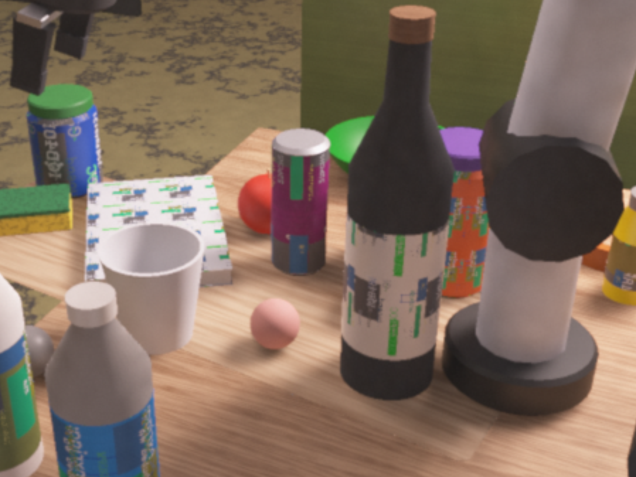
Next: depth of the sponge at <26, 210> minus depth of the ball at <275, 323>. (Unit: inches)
Estimated 6.9 in.
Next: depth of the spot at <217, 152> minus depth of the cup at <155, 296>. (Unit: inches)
Estimated 74.4 in.
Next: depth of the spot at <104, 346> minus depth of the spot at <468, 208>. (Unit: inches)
Estimated -11.2 in.
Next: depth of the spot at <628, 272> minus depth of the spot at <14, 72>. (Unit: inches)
Estimated 12.2 in.
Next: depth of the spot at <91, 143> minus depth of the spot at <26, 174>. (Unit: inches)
Estimated -58.2 in.
